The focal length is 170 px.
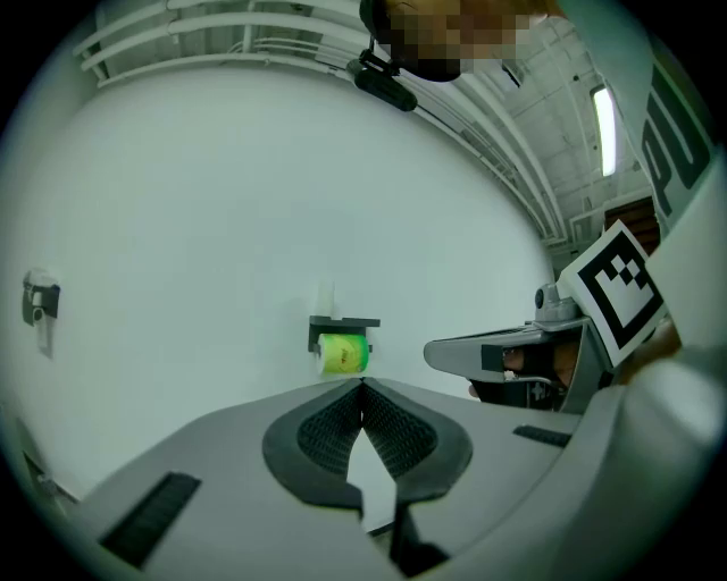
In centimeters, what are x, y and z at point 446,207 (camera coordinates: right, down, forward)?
(41.1, -42.7, 75.9)

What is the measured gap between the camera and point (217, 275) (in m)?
0.352

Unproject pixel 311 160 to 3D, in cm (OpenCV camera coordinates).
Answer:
(-18.3, -45.5, 49.1)

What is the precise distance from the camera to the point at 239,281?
0.376 meters

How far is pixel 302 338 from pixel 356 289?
0.682 feet

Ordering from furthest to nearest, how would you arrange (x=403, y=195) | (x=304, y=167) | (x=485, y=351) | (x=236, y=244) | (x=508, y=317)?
(x=508, y=317) → (x=403, y=195) → (x=304, y=167) → (x=236, y=244) → (x=485, y=351)

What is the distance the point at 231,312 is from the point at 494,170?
212.6 centimetres

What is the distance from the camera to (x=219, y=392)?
0.318 metres

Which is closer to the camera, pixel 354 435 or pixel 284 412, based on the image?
pixel 284 412

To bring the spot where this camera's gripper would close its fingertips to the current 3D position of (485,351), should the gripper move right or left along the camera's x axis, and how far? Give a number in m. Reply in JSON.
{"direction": "right", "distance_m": 0.064}

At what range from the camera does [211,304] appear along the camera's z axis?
0.340 metres

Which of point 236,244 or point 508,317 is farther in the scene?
point 508,317

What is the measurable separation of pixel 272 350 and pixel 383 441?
0.410 metres

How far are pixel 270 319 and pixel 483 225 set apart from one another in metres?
1.200

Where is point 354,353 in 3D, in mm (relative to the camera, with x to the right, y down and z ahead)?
(-22, 137, 368)

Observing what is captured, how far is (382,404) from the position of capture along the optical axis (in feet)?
0.262

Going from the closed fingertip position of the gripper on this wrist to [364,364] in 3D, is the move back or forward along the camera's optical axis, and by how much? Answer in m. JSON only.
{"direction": "forward", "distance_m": 0.267}

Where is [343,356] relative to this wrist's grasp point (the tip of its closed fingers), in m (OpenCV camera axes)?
(-0.054, 0.088, 0.247)

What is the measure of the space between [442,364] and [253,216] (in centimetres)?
53.4

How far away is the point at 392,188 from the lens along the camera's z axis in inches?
24.50

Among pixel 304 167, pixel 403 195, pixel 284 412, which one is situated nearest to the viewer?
pixel 284 412

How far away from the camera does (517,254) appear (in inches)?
44.52

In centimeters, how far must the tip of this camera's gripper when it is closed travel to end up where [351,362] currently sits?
27.7

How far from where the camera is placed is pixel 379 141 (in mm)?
640

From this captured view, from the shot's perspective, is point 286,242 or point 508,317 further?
point 508,317

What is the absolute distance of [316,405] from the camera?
6.9 cm

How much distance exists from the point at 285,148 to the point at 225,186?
0.247 meters
